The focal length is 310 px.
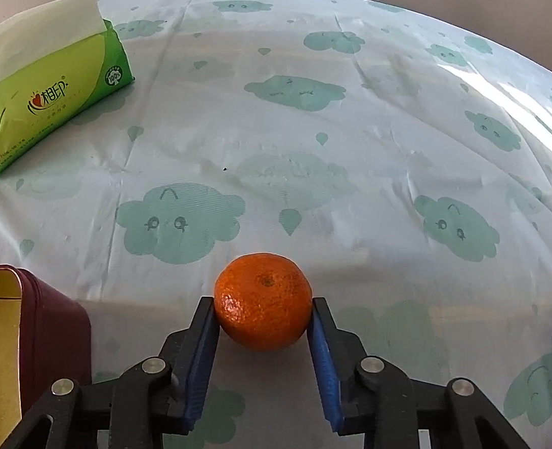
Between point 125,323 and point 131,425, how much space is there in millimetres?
85

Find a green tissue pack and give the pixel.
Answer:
(47, 99)

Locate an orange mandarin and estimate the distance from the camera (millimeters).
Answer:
(262, 307), 100 millimeters

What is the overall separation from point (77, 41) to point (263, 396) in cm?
23.3

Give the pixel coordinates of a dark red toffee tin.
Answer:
(50,328)

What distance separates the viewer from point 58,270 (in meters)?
0.133

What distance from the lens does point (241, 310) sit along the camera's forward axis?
100mm

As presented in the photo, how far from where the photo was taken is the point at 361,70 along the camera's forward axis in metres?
0.236

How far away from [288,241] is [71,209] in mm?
124

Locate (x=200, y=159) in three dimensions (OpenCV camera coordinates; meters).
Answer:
(-0.044, -0.038, 0.174)

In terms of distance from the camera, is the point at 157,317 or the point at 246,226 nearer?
the point at 157,317

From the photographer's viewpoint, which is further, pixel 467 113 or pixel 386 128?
pixel 467 113

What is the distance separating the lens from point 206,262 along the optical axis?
144 mm

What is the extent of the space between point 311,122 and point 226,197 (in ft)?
0.260

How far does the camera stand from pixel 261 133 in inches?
7.37

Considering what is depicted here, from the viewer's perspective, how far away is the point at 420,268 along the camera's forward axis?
15.3cm

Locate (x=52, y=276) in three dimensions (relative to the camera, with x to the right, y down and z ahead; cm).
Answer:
(-11.6, 2.7, 13.1)

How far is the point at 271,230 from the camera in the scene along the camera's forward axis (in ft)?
0.510

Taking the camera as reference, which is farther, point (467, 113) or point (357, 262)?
point (467, 113)

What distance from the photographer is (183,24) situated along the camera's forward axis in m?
0.260
